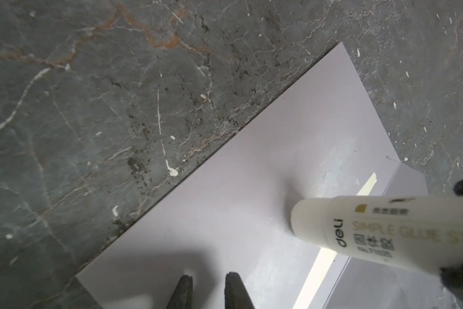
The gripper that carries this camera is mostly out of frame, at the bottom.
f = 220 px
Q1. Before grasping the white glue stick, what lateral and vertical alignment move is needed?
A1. Needs 6.9 cm right and 3.8 cm up to point at the white glue stick.

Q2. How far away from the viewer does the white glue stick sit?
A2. 7.0 cm from the camera.

